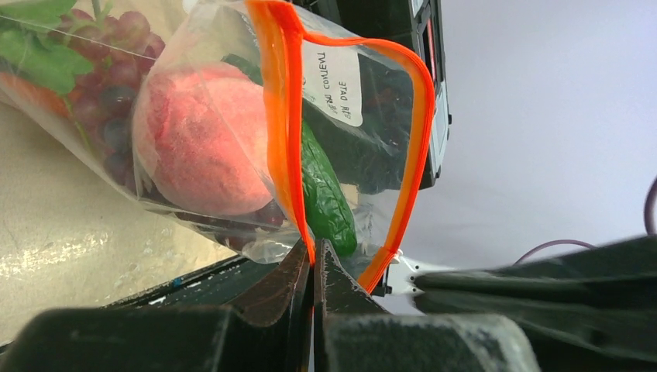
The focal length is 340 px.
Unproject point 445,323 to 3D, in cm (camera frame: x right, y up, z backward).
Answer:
(1.1, -1.3, -3.3)

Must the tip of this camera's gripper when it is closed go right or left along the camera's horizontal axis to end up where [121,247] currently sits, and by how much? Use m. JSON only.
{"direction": "left", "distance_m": 0.184}

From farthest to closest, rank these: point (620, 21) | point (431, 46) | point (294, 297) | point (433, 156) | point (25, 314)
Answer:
1. point (620, 21)
2. point (433, 156)
3. point (431, 46)
4. point (25, 314)
5. point (294, 297)

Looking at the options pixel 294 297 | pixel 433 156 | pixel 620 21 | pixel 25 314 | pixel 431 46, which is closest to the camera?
pixel 294 297

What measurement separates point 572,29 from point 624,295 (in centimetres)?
67.4

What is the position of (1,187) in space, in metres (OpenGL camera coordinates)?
(-0.224, 0.000, -0.225)

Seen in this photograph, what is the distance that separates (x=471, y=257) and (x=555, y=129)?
0.322 metres

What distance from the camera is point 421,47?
0.390 metres

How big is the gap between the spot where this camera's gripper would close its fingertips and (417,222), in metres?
0.702

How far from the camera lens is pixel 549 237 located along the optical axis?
0.691 metres

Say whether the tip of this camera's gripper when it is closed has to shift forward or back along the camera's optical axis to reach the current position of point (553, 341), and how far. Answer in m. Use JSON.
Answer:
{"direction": "forward", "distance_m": 0.019}

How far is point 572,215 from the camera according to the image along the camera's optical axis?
26.36 inches

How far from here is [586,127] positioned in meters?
0.646

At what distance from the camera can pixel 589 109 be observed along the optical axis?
64.0 cm

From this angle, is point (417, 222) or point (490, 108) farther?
point (417, 222)

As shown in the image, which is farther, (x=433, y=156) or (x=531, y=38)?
(x=531, y=38)

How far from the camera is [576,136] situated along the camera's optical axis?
65.4 centimetres

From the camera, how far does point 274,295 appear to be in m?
0.081

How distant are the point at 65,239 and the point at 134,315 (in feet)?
0.982

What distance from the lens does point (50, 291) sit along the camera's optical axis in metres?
0.255

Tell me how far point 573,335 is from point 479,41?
0.704 meters

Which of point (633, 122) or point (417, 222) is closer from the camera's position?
point (633, 122)

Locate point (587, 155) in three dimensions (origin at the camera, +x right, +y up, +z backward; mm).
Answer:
(500, 63, -648)

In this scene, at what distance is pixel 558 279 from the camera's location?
6.73 inches

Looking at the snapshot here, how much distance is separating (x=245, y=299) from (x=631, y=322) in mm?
181

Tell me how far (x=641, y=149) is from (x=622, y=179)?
60mm

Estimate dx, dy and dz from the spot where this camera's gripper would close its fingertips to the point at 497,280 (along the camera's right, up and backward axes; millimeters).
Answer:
(97, -27, -34)
